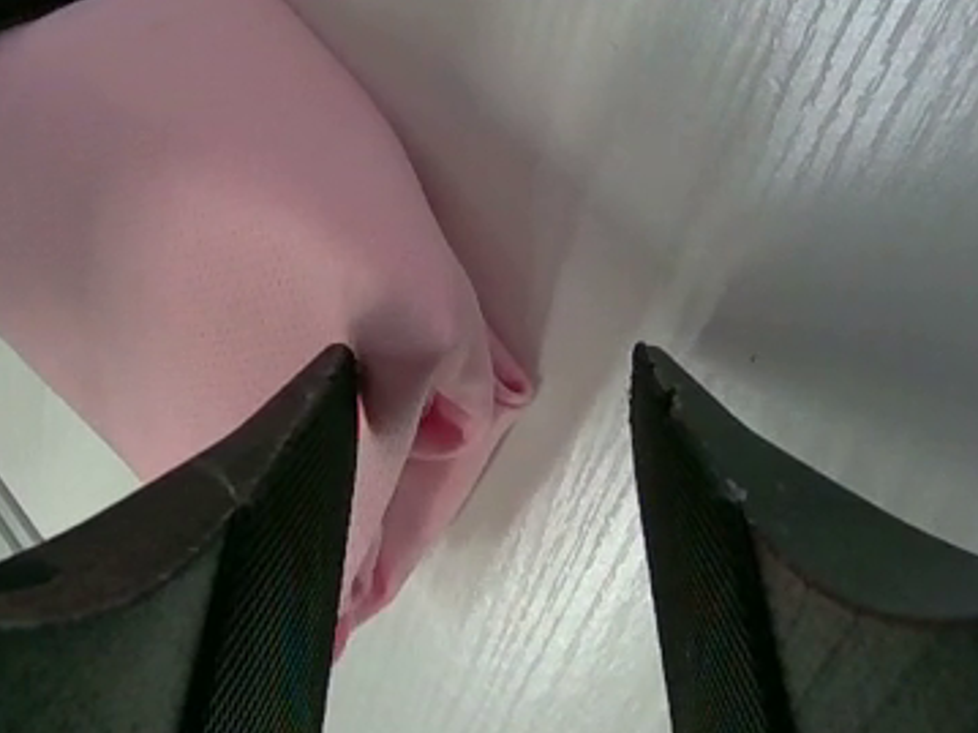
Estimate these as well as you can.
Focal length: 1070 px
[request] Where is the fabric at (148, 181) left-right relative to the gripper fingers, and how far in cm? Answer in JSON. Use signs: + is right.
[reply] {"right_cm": -5.4}
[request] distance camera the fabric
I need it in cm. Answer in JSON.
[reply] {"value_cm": 16.7}
